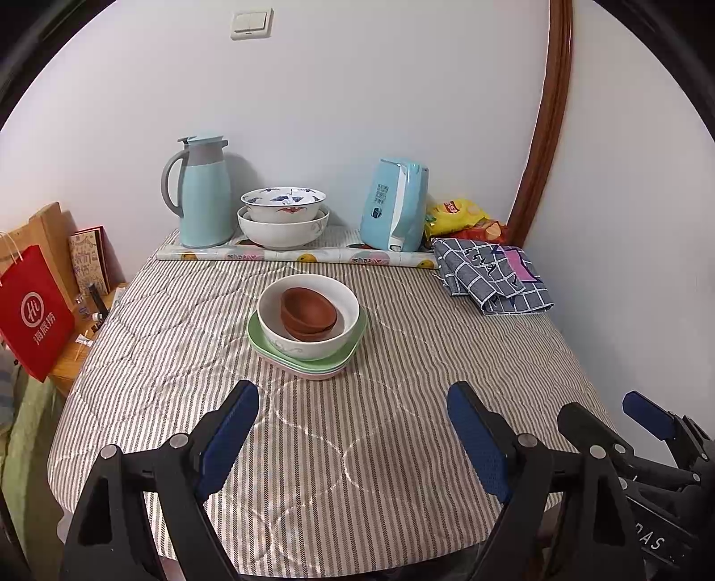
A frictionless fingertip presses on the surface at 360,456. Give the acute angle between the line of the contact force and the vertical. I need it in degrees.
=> 0
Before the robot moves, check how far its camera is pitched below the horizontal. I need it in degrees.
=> 36
